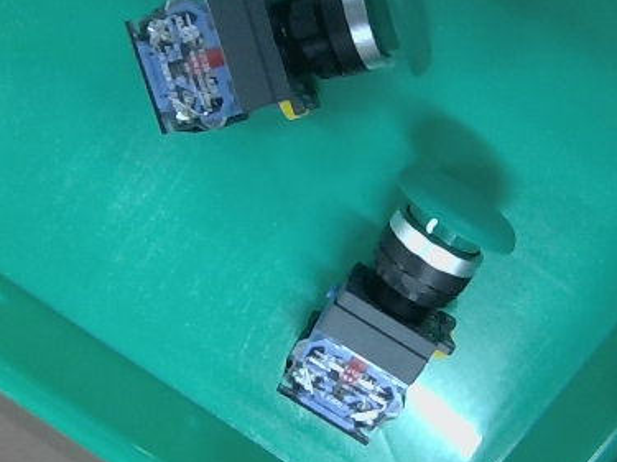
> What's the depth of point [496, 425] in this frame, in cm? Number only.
25.1
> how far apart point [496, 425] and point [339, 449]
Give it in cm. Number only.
5.4
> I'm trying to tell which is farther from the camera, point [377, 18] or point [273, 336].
point [273, 336]
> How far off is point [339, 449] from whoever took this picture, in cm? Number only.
26.2
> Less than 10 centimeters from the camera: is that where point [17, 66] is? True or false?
false
